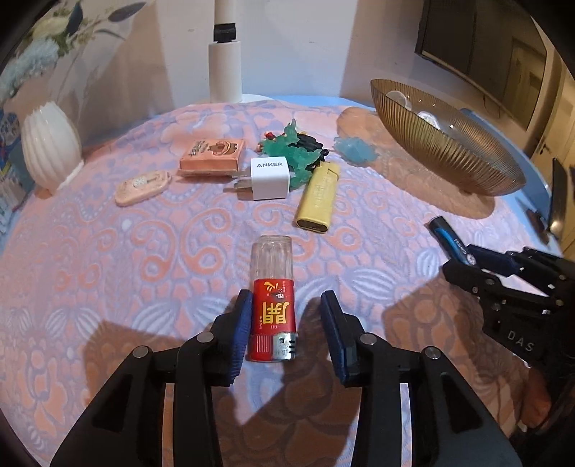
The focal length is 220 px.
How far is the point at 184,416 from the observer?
4.1 centimetres

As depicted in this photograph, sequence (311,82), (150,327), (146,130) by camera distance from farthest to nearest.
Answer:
(311,82), (146,130), (150,327)

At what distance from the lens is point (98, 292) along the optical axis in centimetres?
11.0

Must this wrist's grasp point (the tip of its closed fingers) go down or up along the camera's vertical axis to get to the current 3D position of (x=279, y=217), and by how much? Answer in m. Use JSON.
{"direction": "up", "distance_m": 0.051}

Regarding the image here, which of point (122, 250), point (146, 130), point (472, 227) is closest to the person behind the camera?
point (122, 250)

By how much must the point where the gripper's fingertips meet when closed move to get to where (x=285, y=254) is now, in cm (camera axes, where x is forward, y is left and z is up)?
(0.3, -0.1, 2.6)

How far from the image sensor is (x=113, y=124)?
0.926 feet

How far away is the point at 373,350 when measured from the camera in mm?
68

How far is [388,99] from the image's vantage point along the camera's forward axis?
0.592 ft

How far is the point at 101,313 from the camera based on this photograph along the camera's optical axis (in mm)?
103

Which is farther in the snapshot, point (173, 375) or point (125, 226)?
point (125, 226)

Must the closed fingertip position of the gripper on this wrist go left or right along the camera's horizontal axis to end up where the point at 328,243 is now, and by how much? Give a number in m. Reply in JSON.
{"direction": "right", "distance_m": 0.030}

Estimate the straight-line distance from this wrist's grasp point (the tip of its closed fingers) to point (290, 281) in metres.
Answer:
0.015

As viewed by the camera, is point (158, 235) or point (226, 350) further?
point (158, 235)

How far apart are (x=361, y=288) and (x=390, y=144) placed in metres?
0.216

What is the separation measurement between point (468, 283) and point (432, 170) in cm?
14.9

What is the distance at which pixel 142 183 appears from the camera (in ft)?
0.539

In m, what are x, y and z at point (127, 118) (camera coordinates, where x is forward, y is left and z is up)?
(0.288, 0.296, 0.228)

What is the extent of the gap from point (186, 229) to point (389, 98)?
23.1 centimetres

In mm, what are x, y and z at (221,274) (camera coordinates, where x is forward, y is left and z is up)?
(130, 39, -21)

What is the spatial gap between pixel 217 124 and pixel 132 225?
0.147m

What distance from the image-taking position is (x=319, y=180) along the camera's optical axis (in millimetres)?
174

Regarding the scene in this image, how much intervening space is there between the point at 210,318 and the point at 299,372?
0.187 ft

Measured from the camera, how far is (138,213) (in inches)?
6.09

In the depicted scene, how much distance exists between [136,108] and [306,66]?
0.329 metres

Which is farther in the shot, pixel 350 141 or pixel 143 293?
pixel 350 141

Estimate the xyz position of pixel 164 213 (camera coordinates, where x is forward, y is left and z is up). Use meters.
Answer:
(0.157, 0.096, 0.021)
